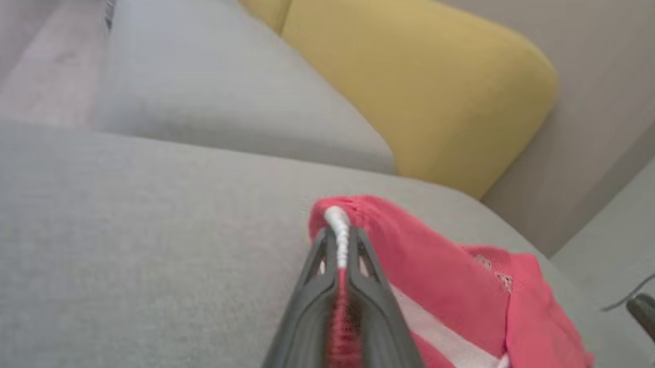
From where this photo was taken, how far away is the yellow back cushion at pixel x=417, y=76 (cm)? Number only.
78.0
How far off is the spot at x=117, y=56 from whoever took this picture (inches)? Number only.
23.2
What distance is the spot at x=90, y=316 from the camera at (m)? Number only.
0.143
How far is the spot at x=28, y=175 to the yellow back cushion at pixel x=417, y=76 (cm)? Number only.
75.4
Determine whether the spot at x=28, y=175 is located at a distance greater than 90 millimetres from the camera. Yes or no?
yes
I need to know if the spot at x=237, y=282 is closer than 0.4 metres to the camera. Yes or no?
yes
